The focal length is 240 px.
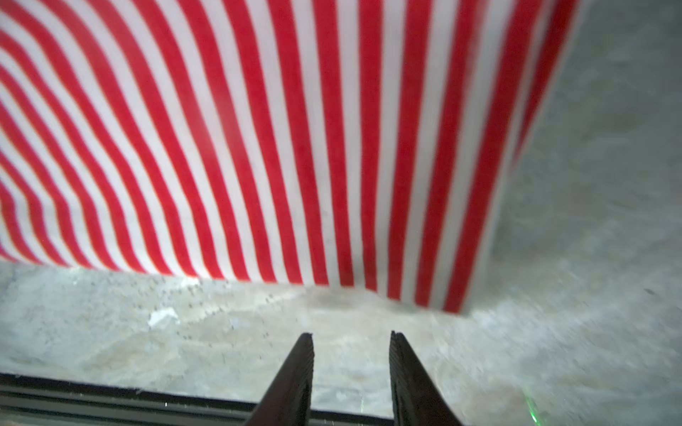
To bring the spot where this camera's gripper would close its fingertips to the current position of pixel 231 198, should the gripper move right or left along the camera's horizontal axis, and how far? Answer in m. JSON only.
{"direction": "left", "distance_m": 0.038}

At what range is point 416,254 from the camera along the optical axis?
85 millimetres

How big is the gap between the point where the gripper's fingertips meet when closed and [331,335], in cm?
2.4

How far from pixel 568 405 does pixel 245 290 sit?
19.1 cm

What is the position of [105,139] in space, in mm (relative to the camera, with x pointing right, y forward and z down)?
(-74, 72, -20)

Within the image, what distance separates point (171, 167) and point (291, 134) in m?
0.041

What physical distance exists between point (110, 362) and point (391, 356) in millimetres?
174

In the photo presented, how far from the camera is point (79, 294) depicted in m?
0.111

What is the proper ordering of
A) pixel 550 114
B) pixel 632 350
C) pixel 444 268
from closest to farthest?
pixel 550 114
pixel 444 268
pixel 632 350

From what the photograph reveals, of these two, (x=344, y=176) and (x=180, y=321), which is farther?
(x=180, y=321)

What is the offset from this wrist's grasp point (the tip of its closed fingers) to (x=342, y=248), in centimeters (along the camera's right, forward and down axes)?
(-0.2, -0.8, -3.7)

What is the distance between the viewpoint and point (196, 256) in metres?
0.094

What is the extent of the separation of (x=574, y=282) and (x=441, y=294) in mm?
49

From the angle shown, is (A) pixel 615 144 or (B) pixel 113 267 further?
(B) pixel 113 267

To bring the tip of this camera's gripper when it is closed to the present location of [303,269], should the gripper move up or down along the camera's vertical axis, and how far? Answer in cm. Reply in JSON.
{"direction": "up", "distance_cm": 2.9}

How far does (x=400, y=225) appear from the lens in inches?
3.13

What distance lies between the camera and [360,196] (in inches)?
2.96

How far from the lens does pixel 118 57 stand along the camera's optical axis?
0.200 ft

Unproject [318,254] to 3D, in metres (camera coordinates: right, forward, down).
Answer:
(-0.012, 0.089, 0.015)

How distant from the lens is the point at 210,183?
0.077 m

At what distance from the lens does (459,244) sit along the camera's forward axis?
0.270 ft

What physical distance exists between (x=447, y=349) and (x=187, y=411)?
0.614 feet

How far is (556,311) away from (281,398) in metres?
0.109

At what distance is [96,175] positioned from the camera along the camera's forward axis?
78 millimetres

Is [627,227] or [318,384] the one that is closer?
[627,227]

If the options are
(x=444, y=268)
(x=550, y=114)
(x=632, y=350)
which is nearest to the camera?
(x=550, y=114)

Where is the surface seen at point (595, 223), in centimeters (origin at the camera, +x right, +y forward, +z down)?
(7.8, 7.6, 0.4)
